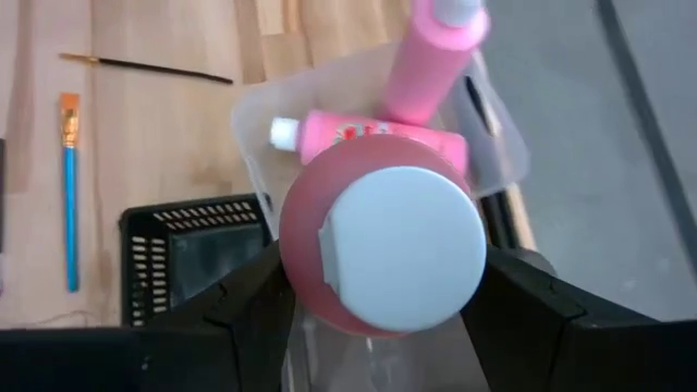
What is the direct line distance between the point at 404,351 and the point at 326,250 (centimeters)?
Measured point to point, the point at 404,351 and the point at 326,250 are 26.6 centimeters apart.

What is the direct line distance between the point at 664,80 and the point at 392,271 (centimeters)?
Measured point to point, the point at 664,80 and the point at 392,271 are 198.2 centimeters apart.

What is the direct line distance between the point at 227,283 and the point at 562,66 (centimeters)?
Measured point to point, the point at 227,283 and the point at 562,66 are 173.0 centimeters apart.

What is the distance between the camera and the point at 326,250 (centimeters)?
From the lens, the point at 326,250 is about 7.6 centimeters away.

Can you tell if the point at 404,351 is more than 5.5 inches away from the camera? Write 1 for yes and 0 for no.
1

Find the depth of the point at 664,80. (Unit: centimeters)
Along the camera's viewing axis, the point at 664,80 is 146.7 centimeters out.

